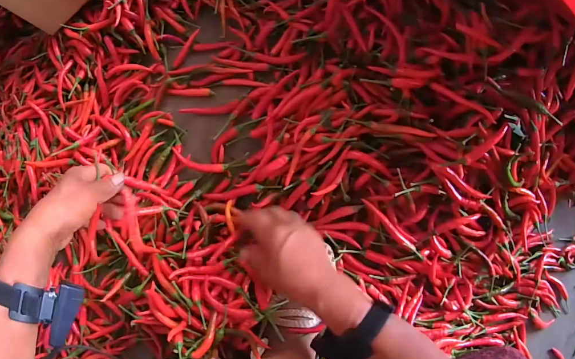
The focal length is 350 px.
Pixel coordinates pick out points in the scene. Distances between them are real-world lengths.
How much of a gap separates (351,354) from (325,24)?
1.293 ft

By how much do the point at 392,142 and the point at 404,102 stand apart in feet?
0.193

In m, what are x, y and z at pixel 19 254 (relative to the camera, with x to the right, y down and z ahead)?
(-0.234, 0.062, 0.238)

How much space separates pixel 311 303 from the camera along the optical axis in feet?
1.109

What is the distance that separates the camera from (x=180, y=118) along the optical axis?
1.672 feet

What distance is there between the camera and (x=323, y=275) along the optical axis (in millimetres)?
345

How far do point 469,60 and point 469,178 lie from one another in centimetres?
14.4

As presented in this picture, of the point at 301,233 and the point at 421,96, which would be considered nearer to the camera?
the point at 301,233

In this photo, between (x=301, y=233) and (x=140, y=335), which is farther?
(x=140, y=335)

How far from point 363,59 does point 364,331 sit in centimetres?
33.0

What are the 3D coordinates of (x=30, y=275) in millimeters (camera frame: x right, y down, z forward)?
(-232, 85, 248)

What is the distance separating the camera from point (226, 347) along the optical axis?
449 millimetres

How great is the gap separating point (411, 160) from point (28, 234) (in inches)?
17.67

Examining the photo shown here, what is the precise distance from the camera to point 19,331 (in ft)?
0.733

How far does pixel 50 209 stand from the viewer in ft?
0.895

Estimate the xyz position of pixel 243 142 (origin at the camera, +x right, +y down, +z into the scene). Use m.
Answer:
(-0.064, -0.054, 0.509)

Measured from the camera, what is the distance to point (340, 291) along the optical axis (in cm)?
33.8

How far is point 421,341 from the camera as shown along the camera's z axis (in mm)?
296

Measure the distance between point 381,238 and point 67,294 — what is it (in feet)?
1.281

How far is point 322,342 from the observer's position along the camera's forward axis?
36.5 cm
